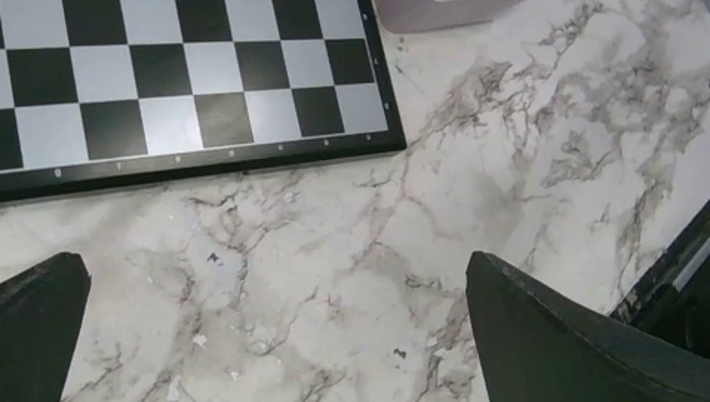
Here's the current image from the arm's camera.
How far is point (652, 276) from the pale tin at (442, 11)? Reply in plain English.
Best guess: 29.1 cm.
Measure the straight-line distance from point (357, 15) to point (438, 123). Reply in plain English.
~9.8 cm
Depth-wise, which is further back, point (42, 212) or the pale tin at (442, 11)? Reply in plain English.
The pale tin at (442, 11) is further.
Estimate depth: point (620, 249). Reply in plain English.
54.0 cm.
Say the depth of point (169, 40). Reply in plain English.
Roughly 35.8 cm.
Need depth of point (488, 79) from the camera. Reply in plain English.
Estimated at 50.3 cm.
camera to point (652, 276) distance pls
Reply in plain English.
Somewhere near 55.4 cm.
